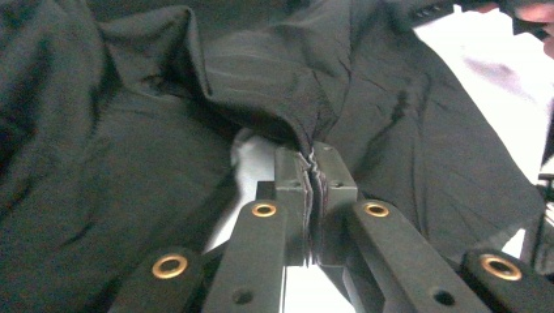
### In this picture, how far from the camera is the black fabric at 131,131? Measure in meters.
Depth: 0.133 m.

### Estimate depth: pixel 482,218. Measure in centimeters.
Looks like 16.6 cm.

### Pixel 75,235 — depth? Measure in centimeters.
It's 9.9 cm away.

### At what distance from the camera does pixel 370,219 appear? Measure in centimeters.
Maybe 7.1 cm.

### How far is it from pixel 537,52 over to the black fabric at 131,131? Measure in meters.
The distance is about 0.336 m.

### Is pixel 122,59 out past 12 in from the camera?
nope

